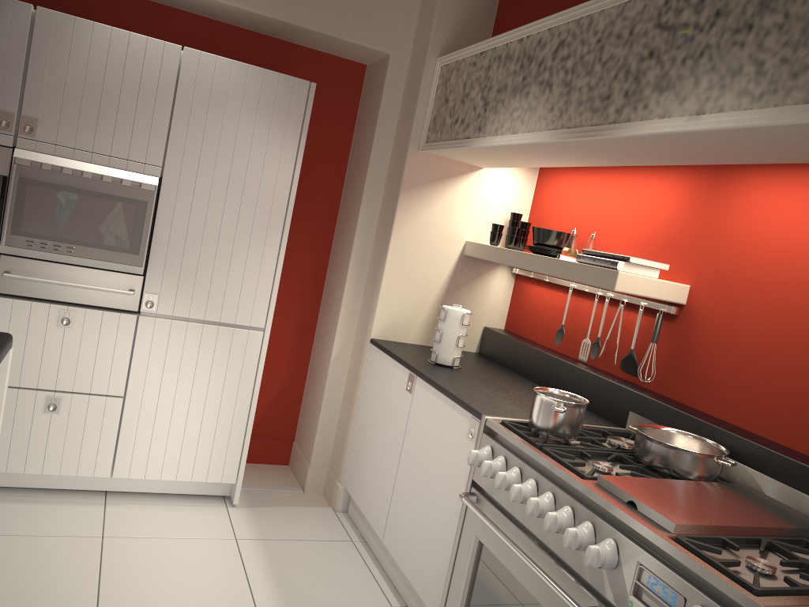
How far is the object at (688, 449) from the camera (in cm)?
241.6
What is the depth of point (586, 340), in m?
3.478
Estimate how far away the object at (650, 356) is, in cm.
298.6
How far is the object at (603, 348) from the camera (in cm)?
322.5
